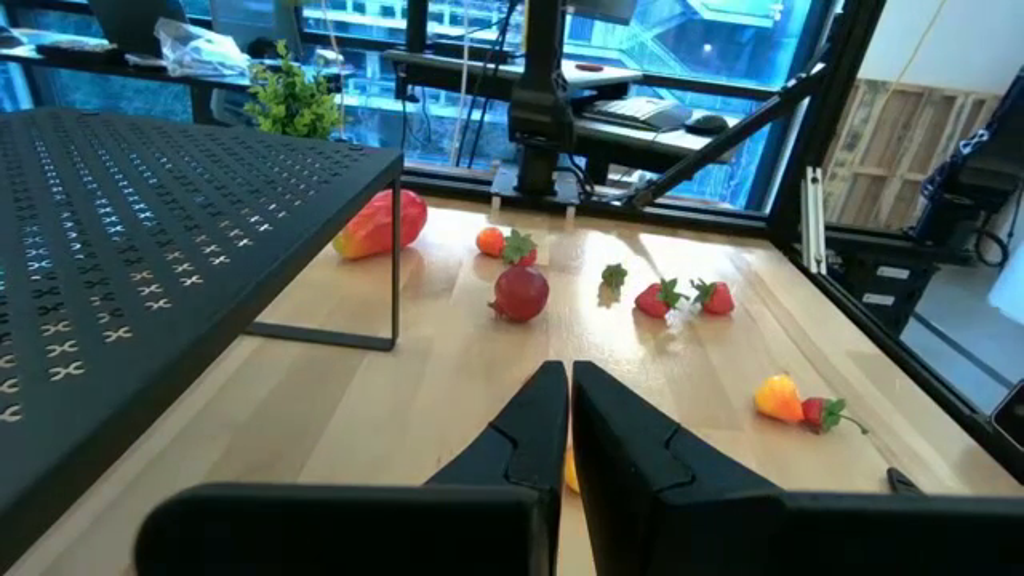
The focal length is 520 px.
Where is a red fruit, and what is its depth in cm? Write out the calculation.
Pixel: (520, 287)
Edges: (511, 321), (529, 268)
Size in the image = √((529 − 511)² + (321 − 268)²) = 56 px
Physical size ≈ 4.9 cm
Distance from the camera = focal length × physical size ÷ size in the image = 520 × 4.9 ÷ 56 = 45.5 cm
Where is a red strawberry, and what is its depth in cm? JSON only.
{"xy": [823, 410], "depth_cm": 37.2}
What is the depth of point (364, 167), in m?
0.299
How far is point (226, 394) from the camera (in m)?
0.337
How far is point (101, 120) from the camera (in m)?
0.322
